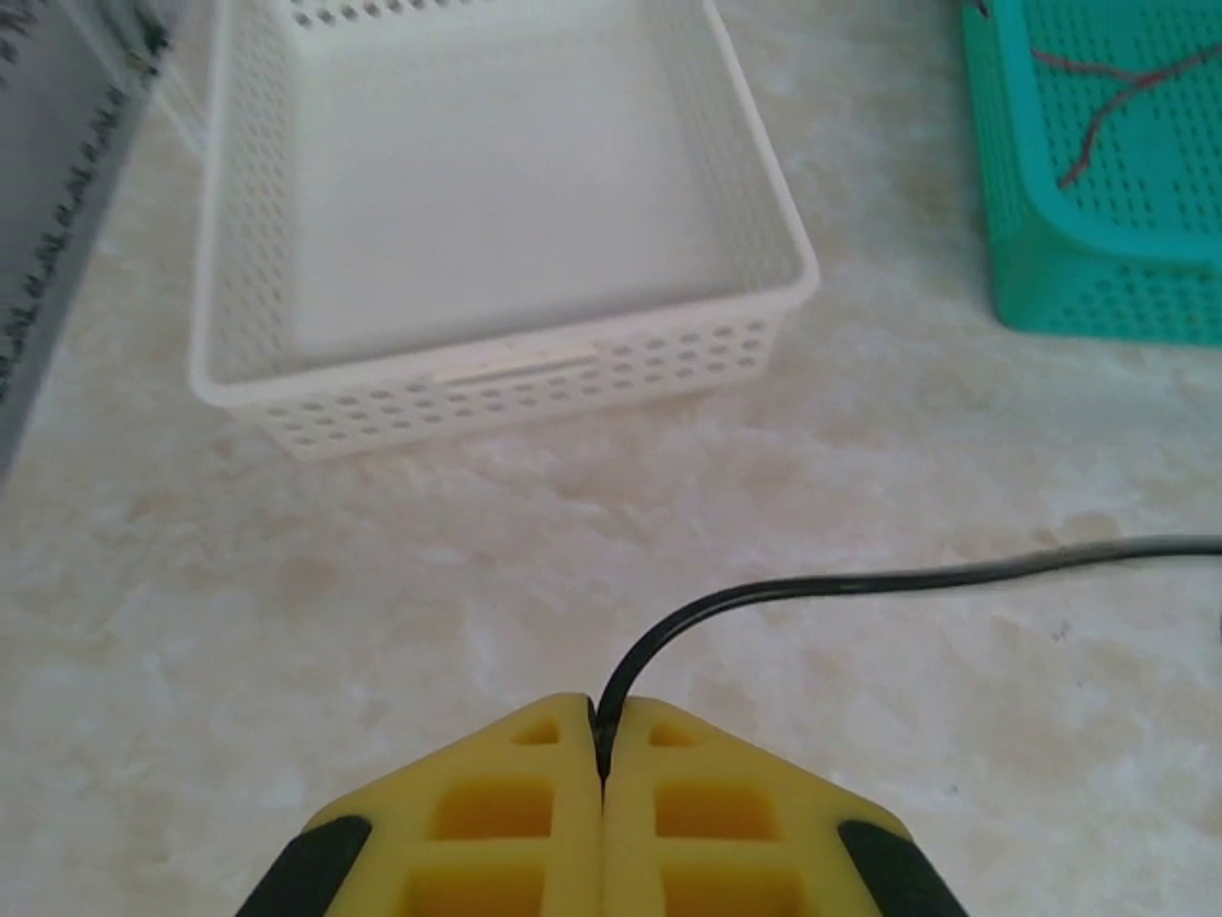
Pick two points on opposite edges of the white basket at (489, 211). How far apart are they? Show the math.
True size ≈ 25.9 cm
Edges: (203, 229), (802, 229)
Size in pixels = 802 - 203 = 599 px
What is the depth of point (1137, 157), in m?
0.42
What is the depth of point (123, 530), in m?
0.35
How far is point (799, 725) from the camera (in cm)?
30.4
